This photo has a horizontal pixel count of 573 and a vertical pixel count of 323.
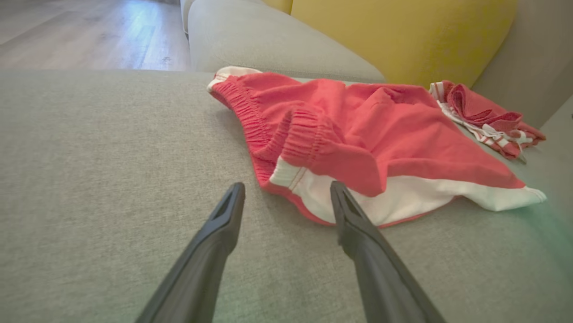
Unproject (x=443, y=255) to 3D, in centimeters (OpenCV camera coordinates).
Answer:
(11.7, 6.3, 15.9)

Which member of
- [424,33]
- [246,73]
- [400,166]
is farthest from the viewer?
[424,33]

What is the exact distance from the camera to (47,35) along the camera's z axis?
4.084ft

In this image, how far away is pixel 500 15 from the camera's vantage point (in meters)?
0.591

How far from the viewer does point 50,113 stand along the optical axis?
0.180 metres

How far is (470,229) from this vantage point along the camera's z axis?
0.184 meters

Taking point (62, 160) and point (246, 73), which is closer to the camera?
point (62, 160)

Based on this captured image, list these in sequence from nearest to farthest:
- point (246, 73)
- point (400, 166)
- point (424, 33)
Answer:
point (400, 166) < point (246, 73) < point (424, 33)

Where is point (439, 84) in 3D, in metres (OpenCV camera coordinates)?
(0.277, -0.156, 0.386)

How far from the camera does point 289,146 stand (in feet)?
0.391

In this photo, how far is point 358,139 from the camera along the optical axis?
0.184 metres

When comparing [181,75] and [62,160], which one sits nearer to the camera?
[62,160]

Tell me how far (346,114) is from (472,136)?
0.260 metres

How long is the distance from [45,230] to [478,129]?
0.494 metres

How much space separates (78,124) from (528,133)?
2.049 ft

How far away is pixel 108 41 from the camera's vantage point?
1350mm

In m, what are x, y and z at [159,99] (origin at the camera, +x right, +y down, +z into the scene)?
(-0.132, -0.074, 0.226)

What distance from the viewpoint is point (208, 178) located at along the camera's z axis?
0.159m

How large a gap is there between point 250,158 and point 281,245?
79 millimetres

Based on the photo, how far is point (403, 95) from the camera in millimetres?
267

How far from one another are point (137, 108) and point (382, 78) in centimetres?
71.9

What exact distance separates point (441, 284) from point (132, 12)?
2911 mm
